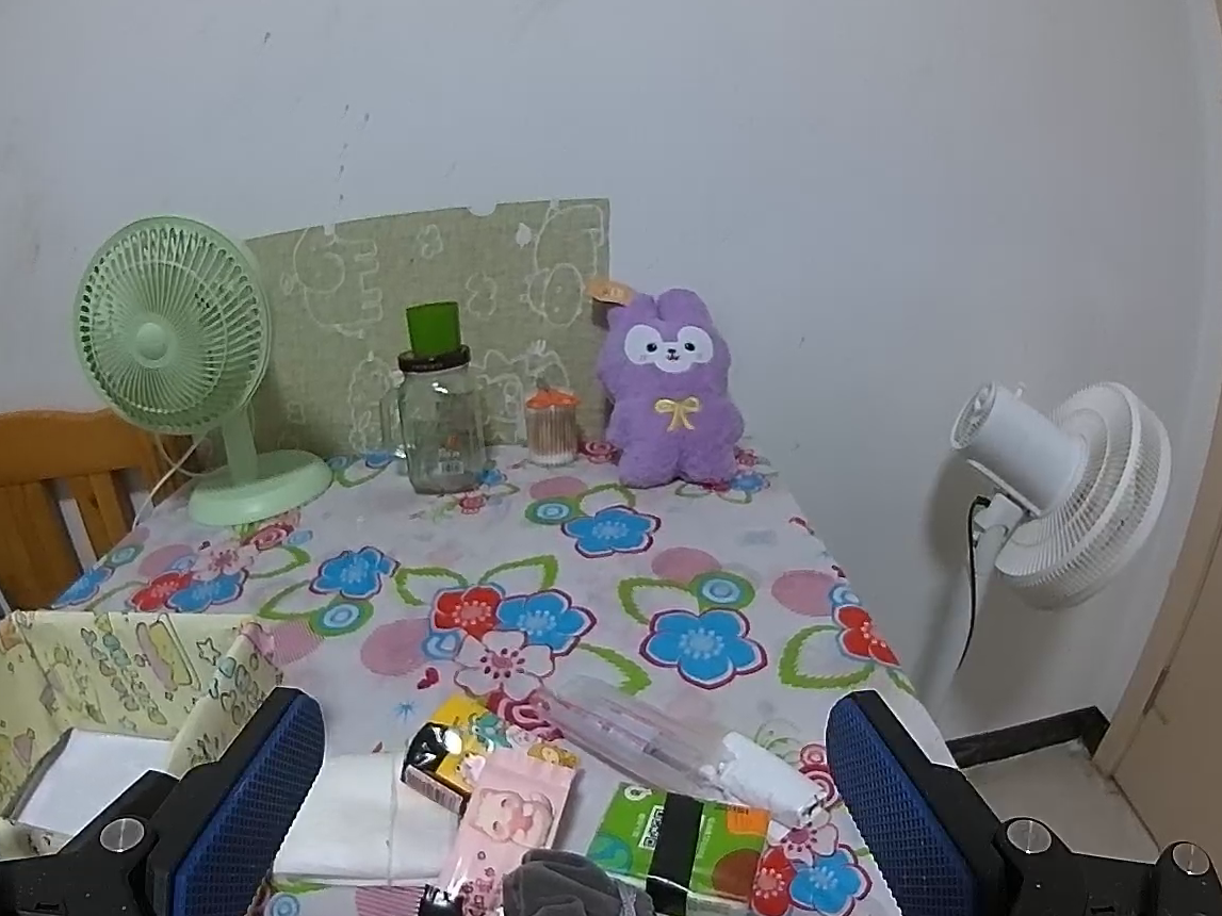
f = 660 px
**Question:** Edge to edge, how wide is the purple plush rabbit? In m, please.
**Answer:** Around 0.119 m.

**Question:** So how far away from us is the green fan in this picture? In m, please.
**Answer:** Around 0.483 m.

